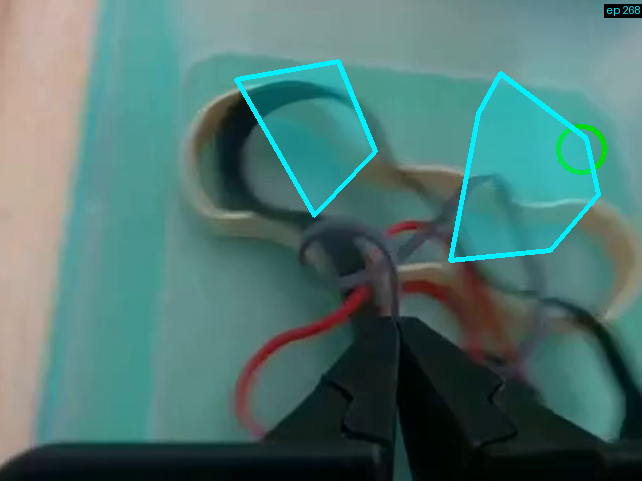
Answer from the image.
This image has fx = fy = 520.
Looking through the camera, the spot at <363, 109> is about eighteen centimetres away.
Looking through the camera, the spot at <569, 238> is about seventeen centimetres away.
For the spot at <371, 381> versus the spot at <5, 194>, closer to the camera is the spot at <371, 381>.
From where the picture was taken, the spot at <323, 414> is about six centimetres away.
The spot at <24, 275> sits fourteen centimetres from the camera.
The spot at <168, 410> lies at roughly thirteen centimetres from the camera.
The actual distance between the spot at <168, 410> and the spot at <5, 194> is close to eight centimetres.
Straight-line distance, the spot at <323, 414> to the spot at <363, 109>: thirteen centimetres.
